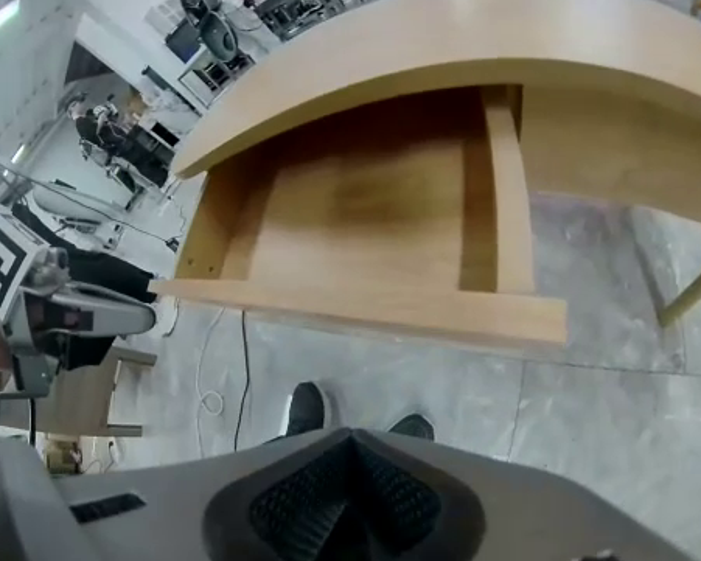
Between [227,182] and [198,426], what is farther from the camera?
[198,426]

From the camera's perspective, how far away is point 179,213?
5.319ft

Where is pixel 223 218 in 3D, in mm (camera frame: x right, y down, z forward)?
(-191, -97, 326)

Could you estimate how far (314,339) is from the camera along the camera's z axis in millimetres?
617

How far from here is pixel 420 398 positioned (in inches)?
17.64

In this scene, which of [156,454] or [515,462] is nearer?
[515,462]

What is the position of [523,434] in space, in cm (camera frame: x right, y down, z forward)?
(33.9, 28.9, 33.5)

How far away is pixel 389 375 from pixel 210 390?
0.695 m

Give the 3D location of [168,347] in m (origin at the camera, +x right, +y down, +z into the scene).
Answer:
(-0.946, 0.325, 0.997)

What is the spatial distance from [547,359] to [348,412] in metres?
0.451

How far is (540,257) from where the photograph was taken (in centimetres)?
45.6

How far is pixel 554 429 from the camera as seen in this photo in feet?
1.022

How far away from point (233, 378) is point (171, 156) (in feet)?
14.342

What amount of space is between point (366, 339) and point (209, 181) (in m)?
0.456

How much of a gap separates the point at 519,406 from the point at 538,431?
0.064m

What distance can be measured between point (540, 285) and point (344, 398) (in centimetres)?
52.2

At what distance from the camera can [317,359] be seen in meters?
0.589

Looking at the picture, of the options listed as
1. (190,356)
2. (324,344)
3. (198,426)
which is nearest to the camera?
(324,344)

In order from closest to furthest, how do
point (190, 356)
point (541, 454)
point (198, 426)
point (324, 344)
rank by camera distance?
point (541, 454) < point (324, 344) < point (198, 426) < point (190, 356)

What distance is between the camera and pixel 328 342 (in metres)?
0.595

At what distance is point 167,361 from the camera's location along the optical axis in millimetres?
963

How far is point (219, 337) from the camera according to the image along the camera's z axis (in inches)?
32.29

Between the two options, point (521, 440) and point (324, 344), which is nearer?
point (521, 440)
